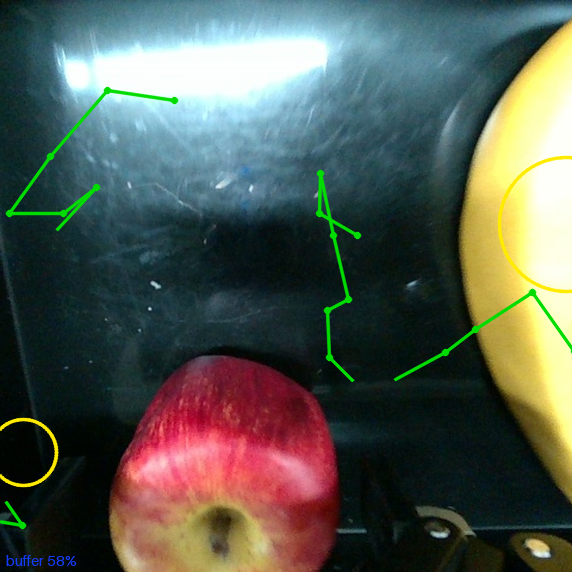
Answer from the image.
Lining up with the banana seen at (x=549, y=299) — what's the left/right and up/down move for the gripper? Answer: right: 3.8 inches / up: 2.5 inches
